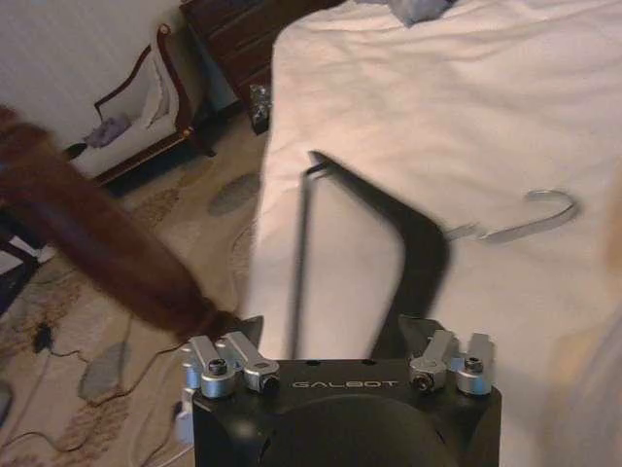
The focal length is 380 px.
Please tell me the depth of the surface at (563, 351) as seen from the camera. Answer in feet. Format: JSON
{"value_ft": 0.7}
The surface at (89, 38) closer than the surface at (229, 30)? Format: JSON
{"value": false}
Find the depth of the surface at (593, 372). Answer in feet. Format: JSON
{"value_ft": 0.6}
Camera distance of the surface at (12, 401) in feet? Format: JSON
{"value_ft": 5.6}
